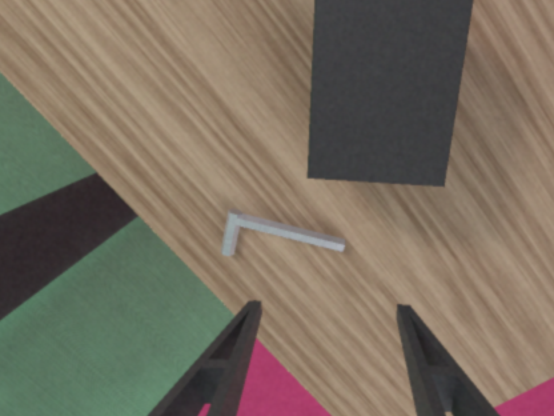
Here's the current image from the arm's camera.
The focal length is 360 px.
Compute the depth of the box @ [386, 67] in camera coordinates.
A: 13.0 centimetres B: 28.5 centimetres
A
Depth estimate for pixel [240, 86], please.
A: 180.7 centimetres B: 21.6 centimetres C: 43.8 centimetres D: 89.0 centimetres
B
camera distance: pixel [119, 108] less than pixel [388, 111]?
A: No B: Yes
A
